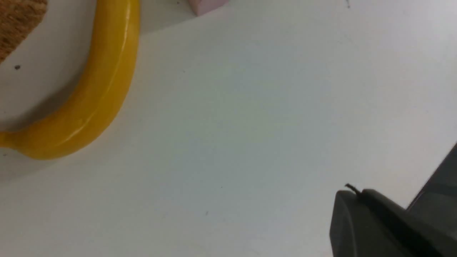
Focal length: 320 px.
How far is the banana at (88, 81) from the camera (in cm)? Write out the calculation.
True size ≈ 13.8 cm
Endpoints: (33, 157), (139, 14)
Size in the image = sqrt((139 - 33)^2 + (157 - 14)^2) = 178 px
Distance = focal length * true size / size in the image = 320 * 13.8 / 178 = 24.8 cm
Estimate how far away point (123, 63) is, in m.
0.247
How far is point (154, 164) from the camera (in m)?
0.281
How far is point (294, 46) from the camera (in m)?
0.318
